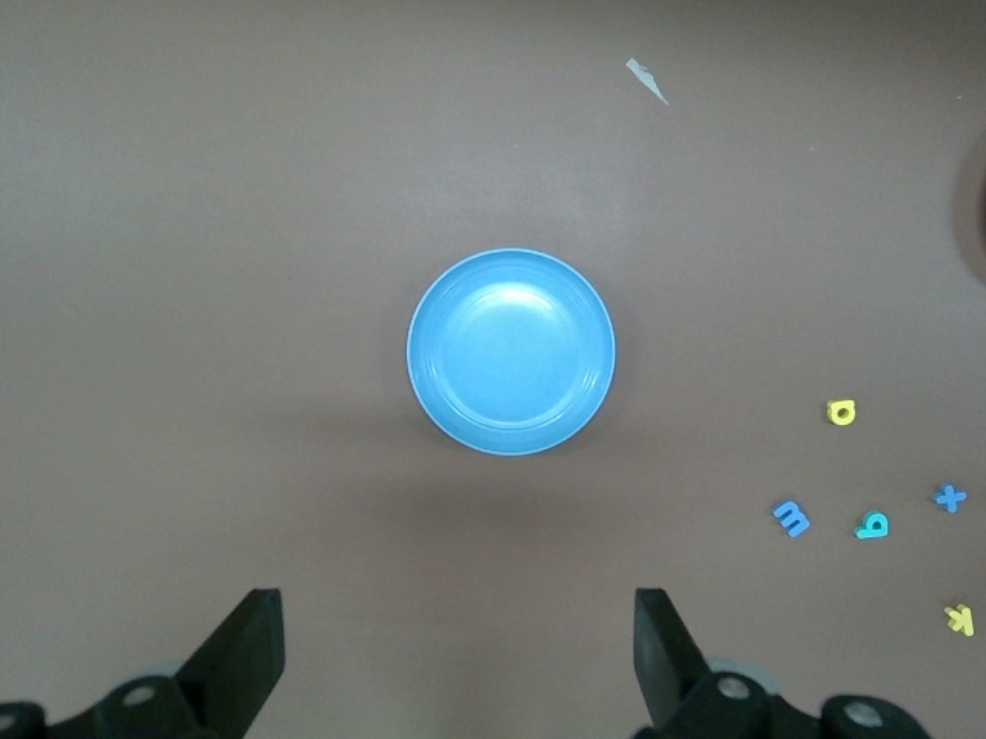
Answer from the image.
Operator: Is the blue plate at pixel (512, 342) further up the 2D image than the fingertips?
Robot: Yes.
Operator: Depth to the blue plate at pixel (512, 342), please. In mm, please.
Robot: Around 579 millimeters.
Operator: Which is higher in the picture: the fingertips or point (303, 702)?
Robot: The fingertips.
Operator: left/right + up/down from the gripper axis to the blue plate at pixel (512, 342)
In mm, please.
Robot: Right: 23 millimeters, then up: 58 millimeters.
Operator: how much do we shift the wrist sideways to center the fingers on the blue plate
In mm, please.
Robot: Right: 23 millimeters.
